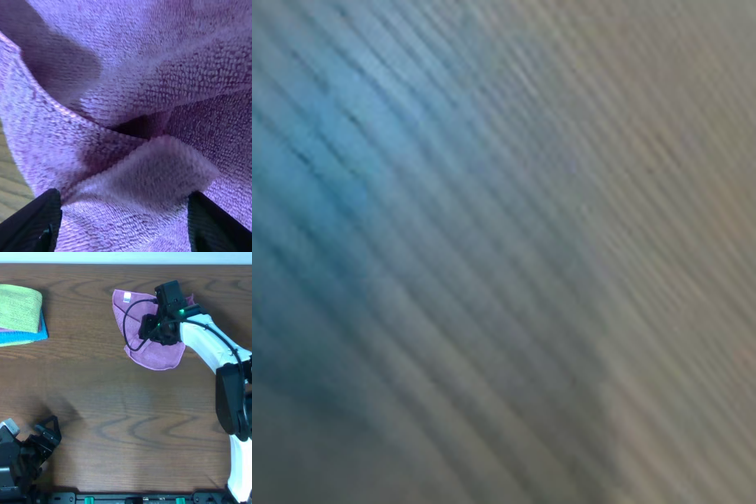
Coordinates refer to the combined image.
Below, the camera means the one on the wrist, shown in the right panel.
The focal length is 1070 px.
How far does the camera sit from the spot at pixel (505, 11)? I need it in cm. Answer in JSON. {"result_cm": 22}
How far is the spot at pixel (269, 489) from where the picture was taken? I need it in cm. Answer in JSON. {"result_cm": 17}
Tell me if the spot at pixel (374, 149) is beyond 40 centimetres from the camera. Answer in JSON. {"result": false}
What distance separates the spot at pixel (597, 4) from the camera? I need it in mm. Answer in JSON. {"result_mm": 237}
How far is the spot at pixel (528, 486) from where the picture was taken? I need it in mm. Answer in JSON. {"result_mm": 198}
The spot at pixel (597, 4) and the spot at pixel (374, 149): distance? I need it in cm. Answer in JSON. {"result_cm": 7}
